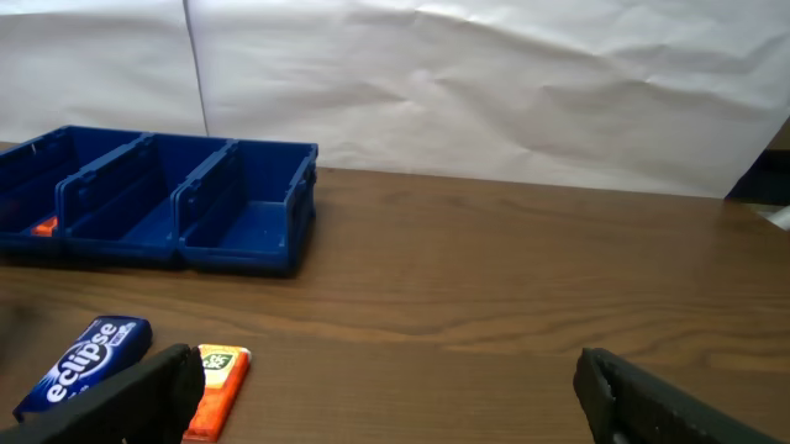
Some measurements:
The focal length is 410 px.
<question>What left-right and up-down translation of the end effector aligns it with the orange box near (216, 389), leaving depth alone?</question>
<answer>115 millimetres left and 141 millimetres down</answer>
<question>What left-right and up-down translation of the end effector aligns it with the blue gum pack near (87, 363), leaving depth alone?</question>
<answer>198 millimetres left and 125 millimetres down</answer>
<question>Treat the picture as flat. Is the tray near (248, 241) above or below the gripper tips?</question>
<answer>above</answer>
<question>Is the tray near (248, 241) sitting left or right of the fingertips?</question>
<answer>left</answer>
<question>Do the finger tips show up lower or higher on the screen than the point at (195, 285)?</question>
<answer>lower</answer>
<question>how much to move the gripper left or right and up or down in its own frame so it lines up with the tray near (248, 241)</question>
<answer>159 millimetres left and 144 millimetres down</answer>
